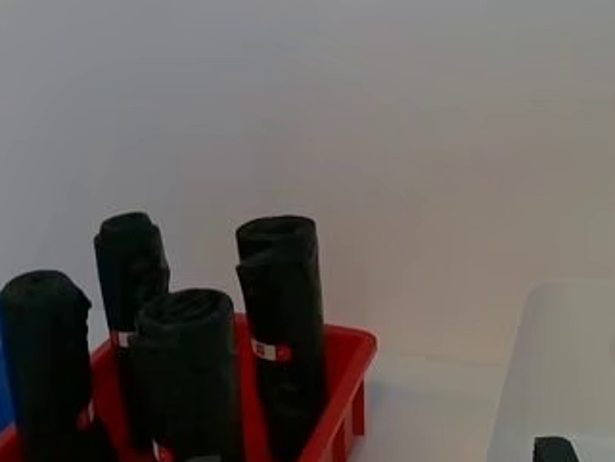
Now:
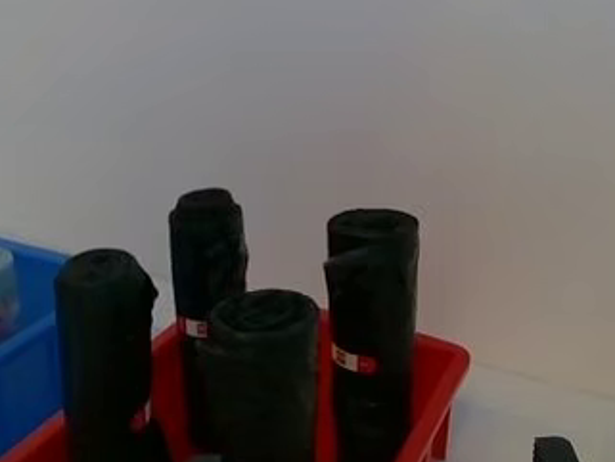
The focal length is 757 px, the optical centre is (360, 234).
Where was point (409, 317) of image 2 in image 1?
[315, 306]
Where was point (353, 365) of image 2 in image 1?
[272, 355]
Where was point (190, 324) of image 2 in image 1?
[122, 336]
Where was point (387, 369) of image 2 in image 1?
[301, 354]
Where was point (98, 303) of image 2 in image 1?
[39, 317]
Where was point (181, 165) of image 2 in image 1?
[100, 197]
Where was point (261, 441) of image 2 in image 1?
[192, 419]
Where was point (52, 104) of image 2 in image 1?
out of view
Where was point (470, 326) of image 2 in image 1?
[379, 318]
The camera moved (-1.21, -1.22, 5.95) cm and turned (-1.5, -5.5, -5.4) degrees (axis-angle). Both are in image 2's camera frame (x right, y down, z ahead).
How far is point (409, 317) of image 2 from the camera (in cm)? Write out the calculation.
Same point in image 1: (315, 306)
Lens distortion: small
Corrected for the turn = (315, 306) rotated by (1.5, 5.5, 5.4) degrees = (382, 285)
Parallax in y = 285 - 317 = -32 px
Pixels from centre = 285 - 234 = 51 px
Depth = (focal length * move down - pixels from centre * move ahead) / parallax = (757 * (-1.22) - 51 * 5.95) / (-32) = (-923.54 - 303.45) / (-32) = -1226.99 / (-32) = 38.3 cm
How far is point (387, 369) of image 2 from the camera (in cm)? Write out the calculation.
Same point in image 1: (301, 354)
Lens distortion: small
Corrected for the turn = (301, 354) rotated by (1.5, 5.5, 5.4) degrees = (364, 331)
Parallax in y = 331 - 369 = -38 px
Pixels from centre = 331 - 234 = 97 px
Depth = (focal length * move down - pixels from centre * move ahead) / parallax = (757 * (-1.22) - 97 * 5.95) / (-38) = (-923.54 - 577.15) / (-38) = -1500.69 / (-38) = 39.5 cm
